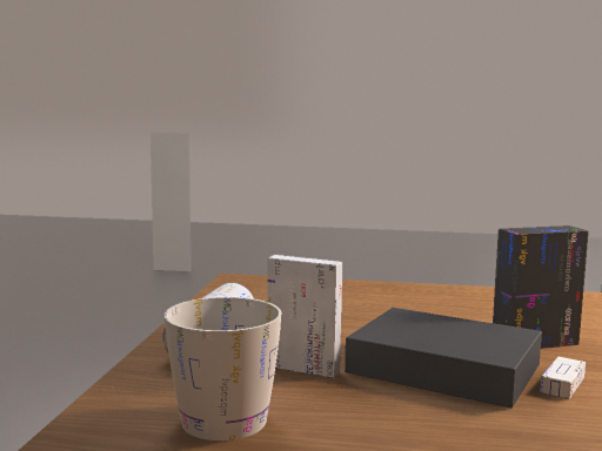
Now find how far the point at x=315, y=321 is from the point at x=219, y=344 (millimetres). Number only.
165
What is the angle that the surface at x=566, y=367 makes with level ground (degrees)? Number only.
0
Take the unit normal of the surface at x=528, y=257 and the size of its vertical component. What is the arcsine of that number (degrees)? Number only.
0
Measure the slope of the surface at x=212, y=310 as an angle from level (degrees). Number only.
86
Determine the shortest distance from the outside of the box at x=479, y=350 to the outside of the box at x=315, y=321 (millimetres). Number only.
5
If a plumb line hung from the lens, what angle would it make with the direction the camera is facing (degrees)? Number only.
80
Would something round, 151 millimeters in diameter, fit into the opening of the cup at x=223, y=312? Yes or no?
No
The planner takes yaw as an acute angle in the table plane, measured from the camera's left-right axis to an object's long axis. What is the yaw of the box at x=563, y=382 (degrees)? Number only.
57
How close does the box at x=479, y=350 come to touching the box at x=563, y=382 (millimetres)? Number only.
14
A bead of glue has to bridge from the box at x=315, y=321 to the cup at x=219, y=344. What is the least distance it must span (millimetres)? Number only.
76
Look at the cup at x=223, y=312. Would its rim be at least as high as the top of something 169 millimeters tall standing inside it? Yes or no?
No
